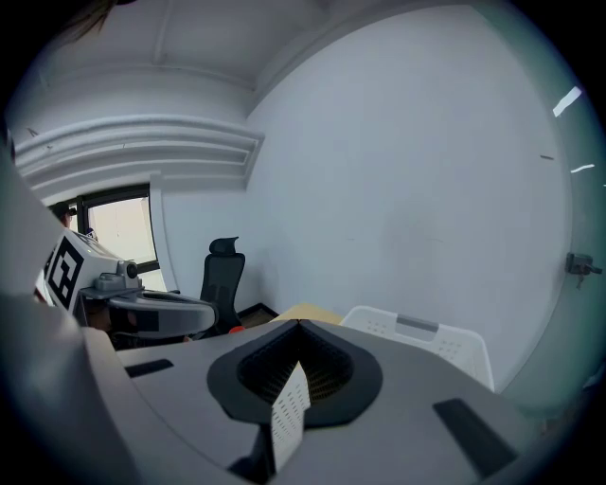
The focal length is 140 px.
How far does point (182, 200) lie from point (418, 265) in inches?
76.62

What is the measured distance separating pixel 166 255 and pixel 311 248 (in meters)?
1.400

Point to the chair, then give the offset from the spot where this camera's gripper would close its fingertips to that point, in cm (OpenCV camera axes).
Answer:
[222,276], offset (-65.4, 18.6, 102.8)

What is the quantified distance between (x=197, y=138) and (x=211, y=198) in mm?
624

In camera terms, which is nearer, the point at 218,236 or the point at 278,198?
the point at 278,198

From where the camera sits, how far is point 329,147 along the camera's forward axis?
2.577 ft

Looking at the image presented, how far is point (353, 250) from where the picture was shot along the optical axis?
0.821m

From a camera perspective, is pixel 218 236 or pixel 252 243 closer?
pixel 218 236

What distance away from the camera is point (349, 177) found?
74.6 cm

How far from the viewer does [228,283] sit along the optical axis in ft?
3.582

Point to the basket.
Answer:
(417, 340)

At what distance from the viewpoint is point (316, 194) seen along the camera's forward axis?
93.0cm

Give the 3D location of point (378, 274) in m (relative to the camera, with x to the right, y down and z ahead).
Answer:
(0.433, 0.145, 0.735)

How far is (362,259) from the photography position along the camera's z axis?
790mm

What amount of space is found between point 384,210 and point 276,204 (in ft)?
2.930

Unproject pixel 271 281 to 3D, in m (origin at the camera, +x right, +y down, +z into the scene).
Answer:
(-0.323, 0.376, 1.567)

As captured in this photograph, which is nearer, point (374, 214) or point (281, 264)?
point (374, 214)

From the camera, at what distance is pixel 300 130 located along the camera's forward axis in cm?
90.2

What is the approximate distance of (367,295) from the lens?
797 mm
